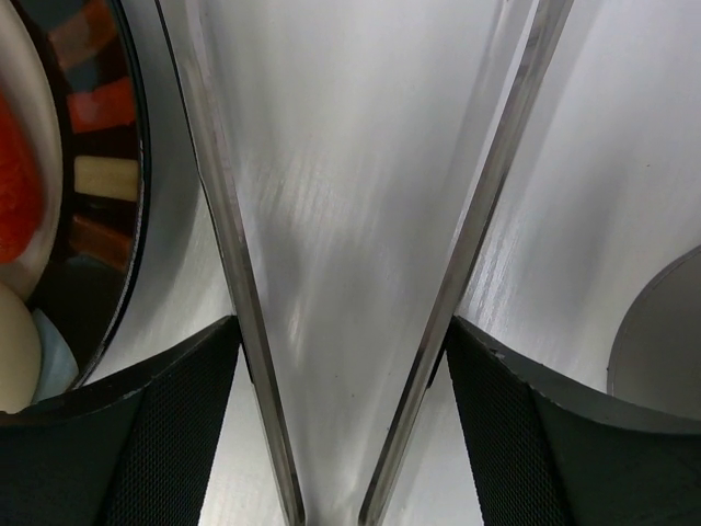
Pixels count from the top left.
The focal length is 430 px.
Prompt: need to line the fingers up with the striped dark-rimmed plate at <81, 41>, which way, left or right?
[A] left
[B] right
Response: A

Prompt: Say the depth of the red sausage at <20, 183>.
[A] 8 inches
[B] 5 inches
[C] 3 inches
Response: B

Prompt: Does aligning the hand with the red sausage at <20, 183> involve moving right?
[A] Yes
[B] No
Response: B

